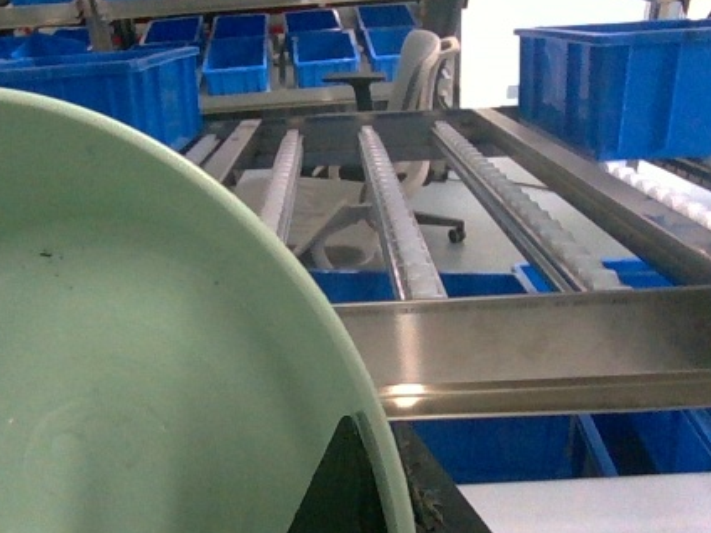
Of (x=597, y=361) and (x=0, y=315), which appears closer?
(x=0, y=315)

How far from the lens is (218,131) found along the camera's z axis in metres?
1.295

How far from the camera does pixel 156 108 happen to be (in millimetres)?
1034

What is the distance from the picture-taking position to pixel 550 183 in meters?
0.937

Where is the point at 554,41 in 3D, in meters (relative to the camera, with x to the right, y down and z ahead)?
(0.317, -0.361, 1.105)

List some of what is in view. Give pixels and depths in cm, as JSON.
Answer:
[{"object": "shelf", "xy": [602, 349], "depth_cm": 51.8}, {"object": "bowl", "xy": [34, 408], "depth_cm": 12.0}]

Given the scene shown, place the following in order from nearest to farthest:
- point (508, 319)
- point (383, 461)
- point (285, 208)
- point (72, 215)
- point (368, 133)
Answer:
point (383, 461), point (72, 215), point (508, 319), point (285, 208), point (368, 133)

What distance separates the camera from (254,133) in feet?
4.120

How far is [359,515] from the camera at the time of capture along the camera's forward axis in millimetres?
75

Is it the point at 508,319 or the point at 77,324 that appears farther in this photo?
the point at 508,319

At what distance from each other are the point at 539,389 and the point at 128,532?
44.9cm

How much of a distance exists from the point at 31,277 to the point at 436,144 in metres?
1.228

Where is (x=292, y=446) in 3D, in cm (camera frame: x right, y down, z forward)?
(-0.9, 2.7, 9.8)

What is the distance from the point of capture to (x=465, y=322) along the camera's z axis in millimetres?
503

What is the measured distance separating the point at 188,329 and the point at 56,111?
0.162 feet

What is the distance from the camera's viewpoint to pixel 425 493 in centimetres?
7.9

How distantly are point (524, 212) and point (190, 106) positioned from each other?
26.39 inches

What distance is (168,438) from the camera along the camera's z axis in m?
0.116
